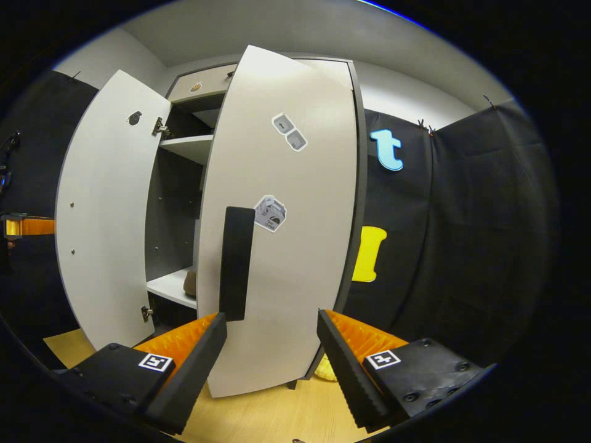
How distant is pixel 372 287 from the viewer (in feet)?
3.210

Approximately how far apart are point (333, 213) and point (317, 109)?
0.756ft

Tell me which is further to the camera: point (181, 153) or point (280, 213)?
point (181, 153)

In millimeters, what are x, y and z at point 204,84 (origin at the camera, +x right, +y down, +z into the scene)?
(-240, -458, 387)

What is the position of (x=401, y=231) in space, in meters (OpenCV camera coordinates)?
(0.577, 0.057, 0.949)

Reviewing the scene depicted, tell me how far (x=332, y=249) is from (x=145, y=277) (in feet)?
1.606

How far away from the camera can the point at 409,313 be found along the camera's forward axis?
0.916 meters

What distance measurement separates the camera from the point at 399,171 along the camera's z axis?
3.070 ft

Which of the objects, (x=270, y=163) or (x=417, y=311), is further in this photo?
(x=417, y=311)

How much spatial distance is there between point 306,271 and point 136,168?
0.475 metres

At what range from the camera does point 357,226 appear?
0.374 metres

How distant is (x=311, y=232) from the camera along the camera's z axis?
0.337 metres

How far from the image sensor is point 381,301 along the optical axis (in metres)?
0.970

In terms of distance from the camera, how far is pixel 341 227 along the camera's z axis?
365mm

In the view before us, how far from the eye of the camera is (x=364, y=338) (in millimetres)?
92

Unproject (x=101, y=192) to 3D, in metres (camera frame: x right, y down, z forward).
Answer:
(-0.394, -0.074, 0.250)

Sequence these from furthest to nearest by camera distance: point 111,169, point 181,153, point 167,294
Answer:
point 181,153, point 167,294, point 111,169

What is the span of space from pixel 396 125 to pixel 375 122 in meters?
0.137

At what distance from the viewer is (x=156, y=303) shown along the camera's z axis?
43.9 centimetres

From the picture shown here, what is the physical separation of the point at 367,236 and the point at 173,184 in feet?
2.997

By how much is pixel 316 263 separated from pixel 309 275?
30mm

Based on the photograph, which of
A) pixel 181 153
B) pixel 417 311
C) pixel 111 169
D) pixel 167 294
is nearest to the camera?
pixel 111 169

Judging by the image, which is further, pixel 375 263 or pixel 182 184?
pixel 375 263
